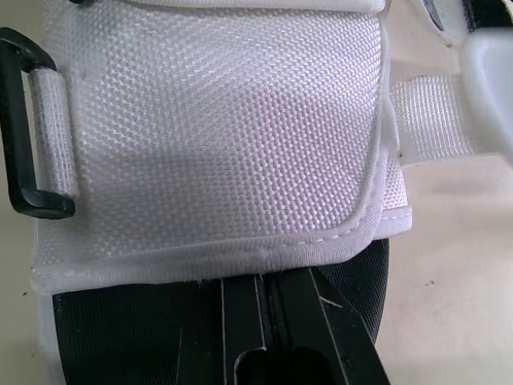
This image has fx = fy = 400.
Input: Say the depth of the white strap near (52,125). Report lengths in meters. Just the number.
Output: 0.075
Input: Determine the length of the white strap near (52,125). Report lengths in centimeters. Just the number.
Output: 2.4
